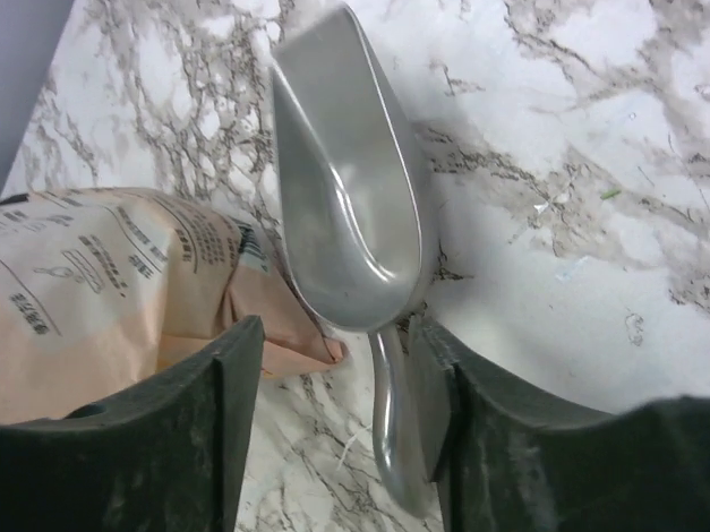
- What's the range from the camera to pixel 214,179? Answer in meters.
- Close to 0.323 m.
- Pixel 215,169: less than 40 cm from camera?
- Yep.
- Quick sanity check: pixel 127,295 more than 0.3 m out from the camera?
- Nope.
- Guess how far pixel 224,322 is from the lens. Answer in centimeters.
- 23.2 cm, roughly.
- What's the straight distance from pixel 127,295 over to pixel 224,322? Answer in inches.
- roughly 2.0 in
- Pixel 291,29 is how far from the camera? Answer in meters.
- Roughly 0.285 m from the viewpoint.
